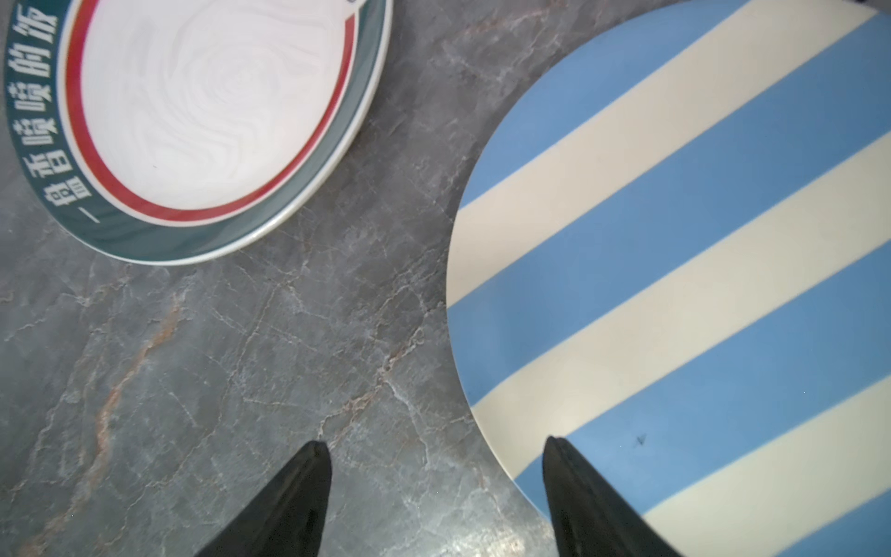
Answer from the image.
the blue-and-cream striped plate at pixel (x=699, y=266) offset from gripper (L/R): 0.099 metres to the right
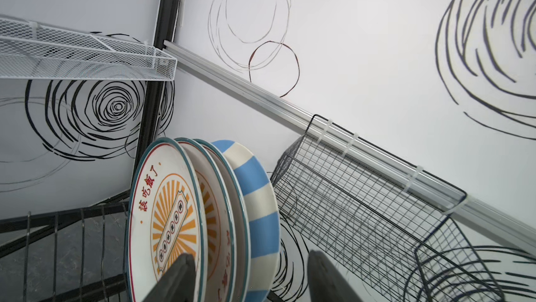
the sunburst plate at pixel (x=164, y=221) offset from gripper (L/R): 0.098 metres to the left
